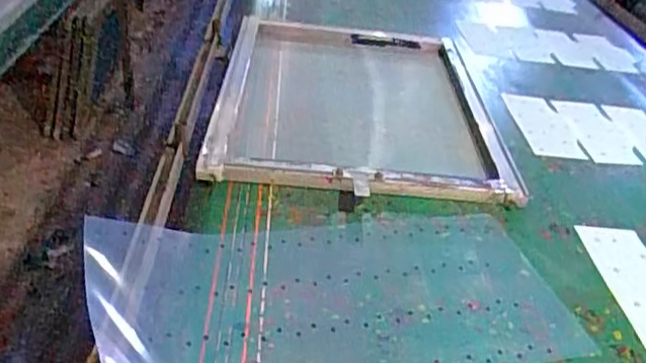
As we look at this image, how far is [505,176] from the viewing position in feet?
3.647

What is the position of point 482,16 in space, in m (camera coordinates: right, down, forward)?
(0.531, -0.545, 2.189)

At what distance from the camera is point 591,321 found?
0.838 meters

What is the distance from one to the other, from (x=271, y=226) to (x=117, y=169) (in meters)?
1.748

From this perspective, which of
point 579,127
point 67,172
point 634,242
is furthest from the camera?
point 67,172

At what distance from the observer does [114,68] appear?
273.5 cm

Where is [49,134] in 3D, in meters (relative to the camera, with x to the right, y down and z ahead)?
(-1.032, -0.174, 2.561)

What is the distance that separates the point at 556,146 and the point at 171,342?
2.894 feet

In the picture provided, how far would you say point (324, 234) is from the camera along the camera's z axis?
0.957m

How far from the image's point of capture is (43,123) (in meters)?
2.569

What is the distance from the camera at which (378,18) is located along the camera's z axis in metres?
2.372

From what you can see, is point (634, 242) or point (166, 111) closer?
point (634, 242)

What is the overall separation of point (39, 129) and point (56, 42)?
0.336 metres

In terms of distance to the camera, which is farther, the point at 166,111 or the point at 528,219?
the point at 166,111

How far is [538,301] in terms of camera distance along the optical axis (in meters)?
0.873

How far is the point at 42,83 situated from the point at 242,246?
1.917 meters

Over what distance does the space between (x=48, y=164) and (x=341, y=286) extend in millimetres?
1948

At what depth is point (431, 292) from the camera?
2.856 ft

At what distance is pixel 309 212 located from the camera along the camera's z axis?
1008 mm

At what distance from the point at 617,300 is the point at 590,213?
8.31 inches

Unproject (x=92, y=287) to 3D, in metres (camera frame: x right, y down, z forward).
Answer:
(-0.252, 0.117, 0.730)

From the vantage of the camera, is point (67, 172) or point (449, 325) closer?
point (449, 325)

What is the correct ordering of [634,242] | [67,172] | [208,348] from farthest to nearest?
[67,172]
[634,242]
[208,348]
